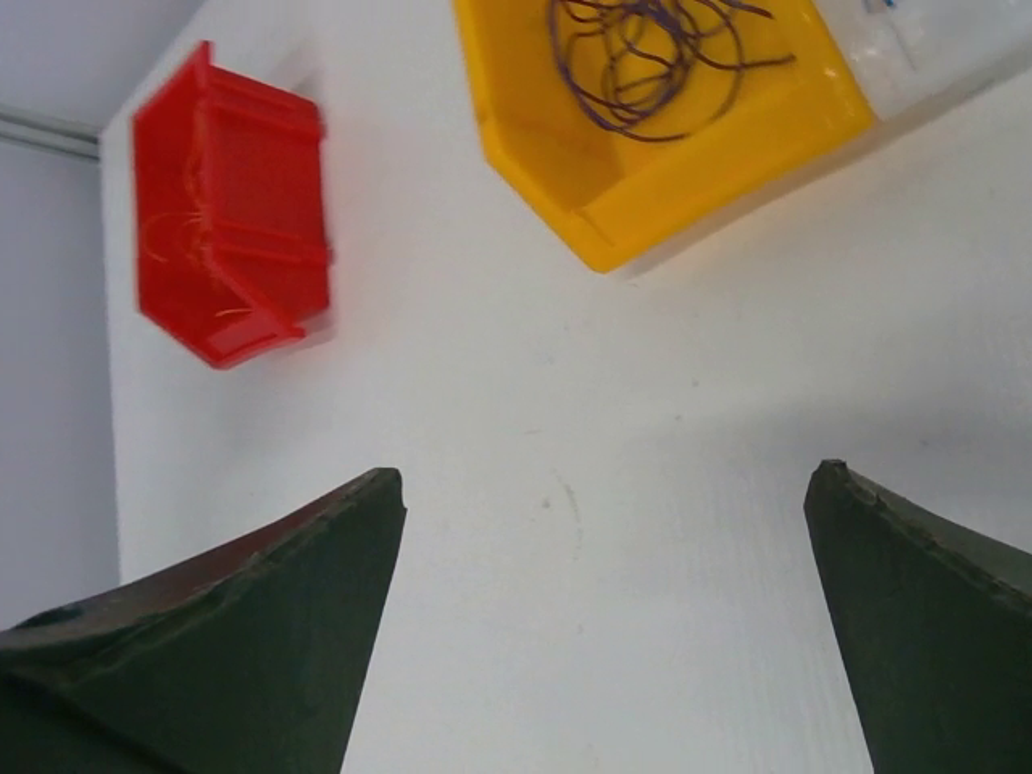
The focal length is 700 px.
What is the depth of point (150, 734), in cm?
6.7
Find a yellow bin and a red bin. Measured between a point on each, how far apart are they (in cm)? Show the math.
Yellow bin: at (616, 189), depth ≈ 26.4 cm
Red bin: at (231, 265), depth ≈ 40.9 cm
Offset across the image ≈ 22.4 cm
Depth offset = 40.9 - 26.4 = 14.5 cm
Distance = √(offset across the image² + depth offset²) = √(22.4² + 14.5²) = 26.7 cm
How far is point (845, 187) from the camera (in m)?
0.26
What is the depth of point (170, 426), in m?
0.60
